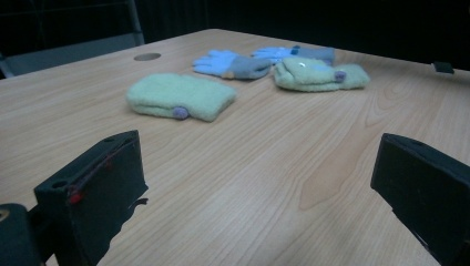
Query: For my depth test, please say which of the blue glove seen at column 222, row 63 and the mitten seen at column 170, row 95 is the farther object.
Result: blue glove
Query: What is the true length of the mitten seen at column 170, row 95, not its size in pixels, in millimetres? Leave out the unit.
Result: 112
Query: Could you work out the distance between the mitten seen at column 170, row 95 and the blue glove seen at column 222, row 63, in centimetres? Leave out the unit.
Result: 14.1
